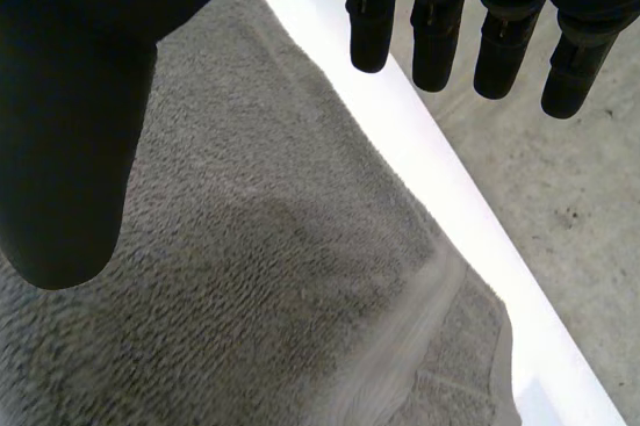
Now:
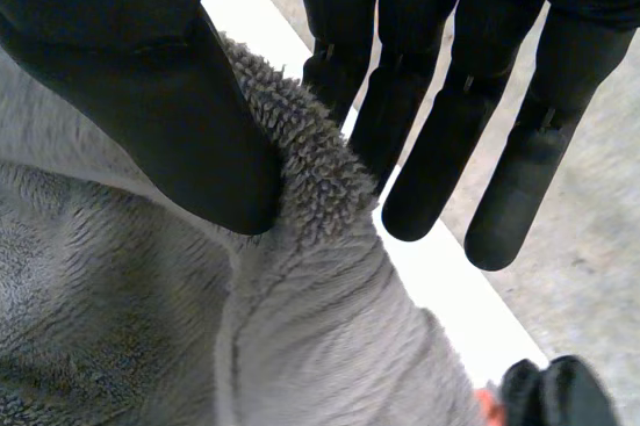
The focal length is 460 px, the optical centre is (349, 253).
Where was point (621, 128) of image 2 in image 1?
out of view
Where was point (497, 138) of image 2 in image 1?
[623, 209]
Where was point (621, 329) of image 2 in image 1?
out of view
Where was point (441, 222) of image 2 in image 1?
[545, 293]
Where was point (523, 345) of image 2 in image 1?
out of view
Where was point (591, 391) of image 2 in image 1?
out of view
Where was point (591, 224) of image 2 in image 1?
out of view
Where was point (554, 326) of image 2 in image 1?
out of view
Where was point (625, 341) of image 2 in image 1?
out of view
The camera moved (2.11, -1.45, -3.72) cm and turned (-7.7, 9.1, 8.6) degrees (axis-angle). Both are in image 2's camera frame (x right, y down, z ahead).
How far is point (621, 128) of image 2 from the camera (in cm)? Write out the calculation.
Match in image 1: out of view, so can't triangulate
Depth by eye ≈ 50.4 cm
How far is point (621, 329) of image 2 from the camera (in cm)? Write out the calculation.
Match in image 1: out of view, so can't triangulate
Depth by eye ≈ 55.4 cm
